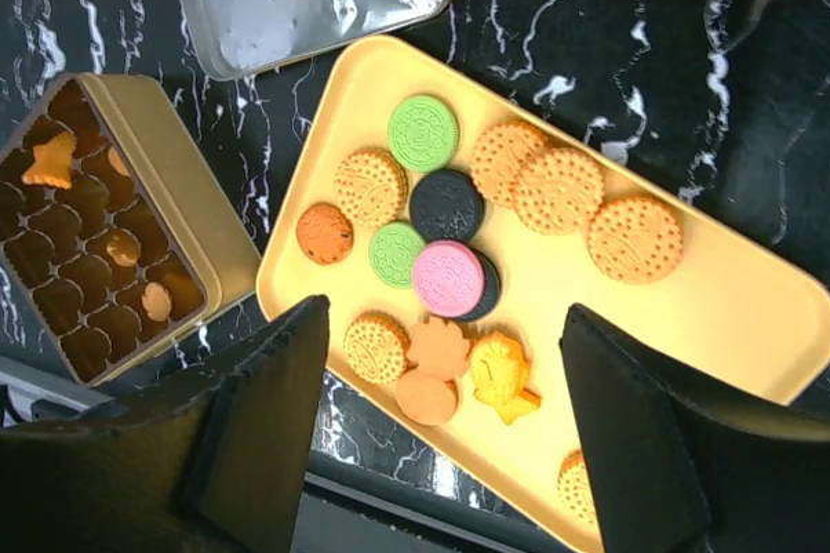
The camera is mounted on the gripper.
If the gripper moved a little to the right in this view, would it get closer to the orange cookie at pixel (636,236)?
Yes
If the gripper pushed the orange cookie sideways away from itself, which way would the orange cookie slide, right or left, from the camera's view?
Right
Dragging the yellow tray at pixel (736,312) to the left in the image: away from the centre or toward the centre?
Toward the centre
